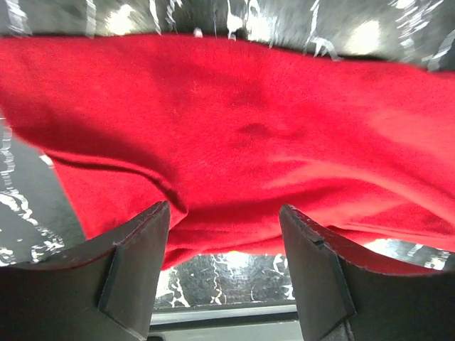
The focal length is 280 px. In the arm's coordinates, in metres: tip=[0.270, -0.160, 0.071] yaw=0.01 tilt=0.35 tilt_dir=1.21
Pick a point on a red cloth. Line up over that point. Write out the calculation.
Red cloth: at (231, 131)
Where the gripper would land: (217, 168)
Error right in the image ≈ 0.008 m
Error up in the image ≈ 0.027 m
Image right, in the arm's axes = (cos(yaw), sin(yaw)) = (cos(0.01), sin(0.01)) = (1.000, 0.010)
Image up, in the arm's axes = (-sin(yaw), cos(yaw)) = (-0.010, 1.000)
Move = error right * image right + error up * image up = 0.008 * (1.000, 0.010) + 0.027 * (-0.010, 1.000) = (0.008, 0.027) m
Target = tip + move = (0.270, -0.160) + (0.008, 0.027) = (0.278, -0.133) m
Distance to move = sqrt(0.008^2 + 0.027^2) = 0.028 m
Lined up before the move (within 0.02 m)? 0.028 >= 0.02, so no
